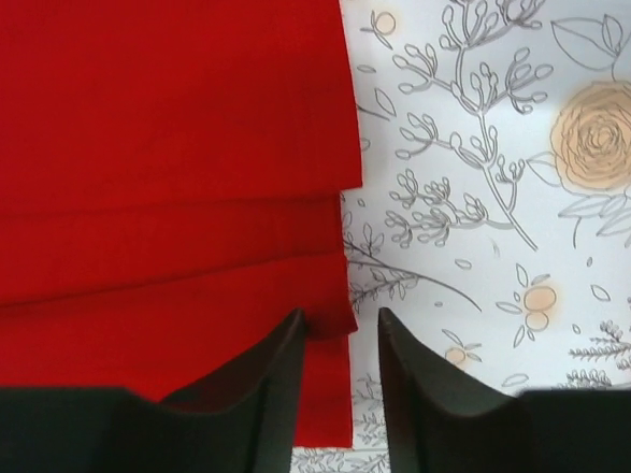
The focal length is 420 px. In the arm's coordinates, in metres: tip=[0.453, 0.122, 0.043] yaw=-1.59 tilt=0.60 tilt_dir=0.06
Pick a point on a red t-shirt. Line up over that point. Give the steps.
Red t-shirt: pixel (162, 141)
Where the gripper would land: (343, 296)
Error right in the image ≈ -0.068 m
Error up in the image ≈ 0.060 m
Image right, in the arm's axes = (cos(yaw), sin(yaw)) = (cos(-1.59), sin(-1.59)) = (-0.019, -1.000)
Image up, in the arm's axes = (-sin(yaw), cos(yaw)) = (1.000, -0.019)
Move = error right · image right + error up · image up = -0.068 · (-0.019, -1.000) + 0.060 · (1.000, -0.019) = (0.061, 0.067) m
Target = tip + move = (0.453, 0.122) + (0.061, 0.067) = (0.514, 0.189) m
Length of the move = √(0.061² + 0.067²) = 0.091 m
Lined up before moving (within 0.02 m)? 0.091 ≥ 0.02, so no
